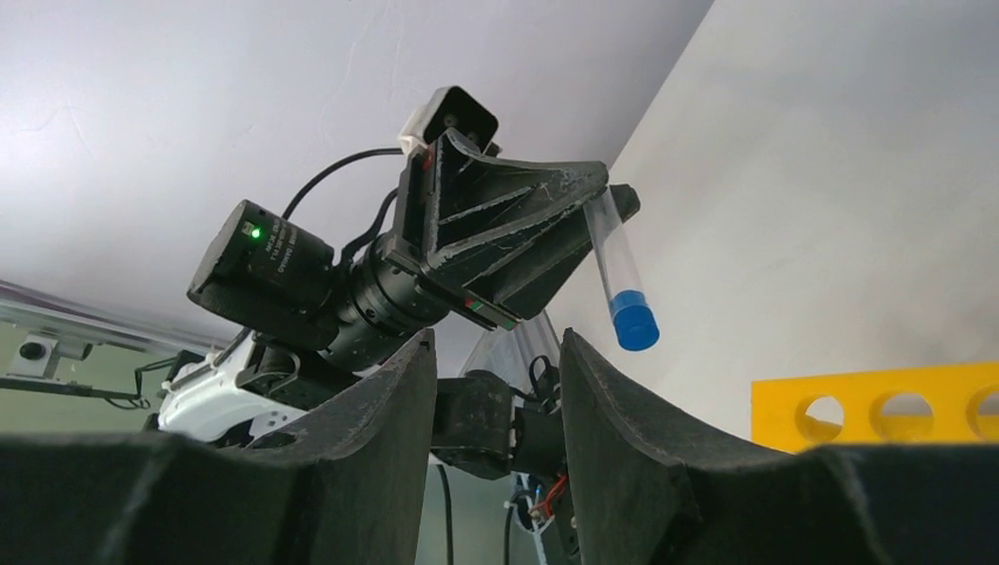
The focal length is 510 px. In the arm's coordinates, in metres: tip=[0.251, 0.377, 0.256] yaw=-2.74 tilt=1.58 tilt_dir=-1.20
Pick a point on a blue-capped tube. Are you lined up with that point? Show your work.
Blue-capped tube: pixel (633, 318)
Spot straight below the gripper: (959, 479)
Offset right in the image ≈ 0.021 m (measured in the arm's xy plane; from this camera angle, the point appears left of the landing spot)
Offset up in the image ≈ 0.006 m
Image right, in the arm's axes = (cos(yaw), sin(yaw)) = (cos(-2.74), sin(-2.74)) = (-0.920, -0.391)
Image up, in the arm's axes = (-sin(yaw), cos(yaw)) = (0.391, -0.920)
Move = offset right × image right + offset up × image up = 0.021 × (-0.920, -0.391) + 0.006 × (0.391, -0.920) = (-0.017, -0.014) m
New position = tip + move = (0.251, 0.377) + (-0.017, -0.014) = (0.234, 0.363) m
Distance to move = √((-0.017)² + (-0.014)²) = 0.022 m
Lined up (within 0.02 m)? 0.022 ≥ 0.02, so no
